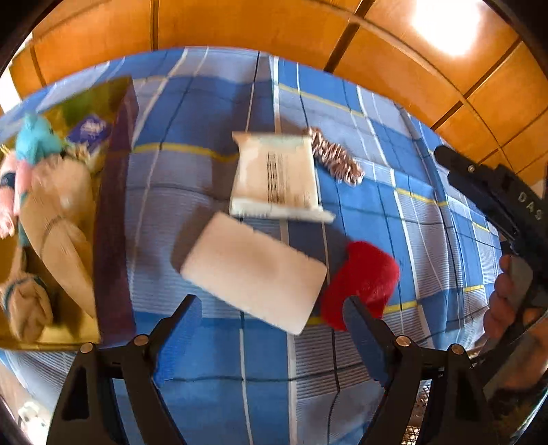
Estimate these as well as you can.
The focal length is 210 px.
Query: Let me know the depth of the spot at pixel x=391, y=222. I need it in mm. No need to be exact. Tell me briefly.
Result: Depth: 228mm.
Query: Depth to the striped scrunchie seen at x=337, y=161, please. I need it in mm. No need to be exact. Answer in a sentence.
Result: The depth is 214mm.
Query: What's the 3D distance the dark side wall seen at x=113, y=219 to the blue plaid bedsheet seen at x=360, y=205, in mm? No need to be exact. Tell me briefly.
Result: Straight line: 237mm.
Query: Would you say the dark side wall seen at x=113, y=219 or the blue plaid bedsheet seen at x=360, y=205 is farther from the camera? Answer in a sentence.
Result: The blue plaid bedsheet is farther.
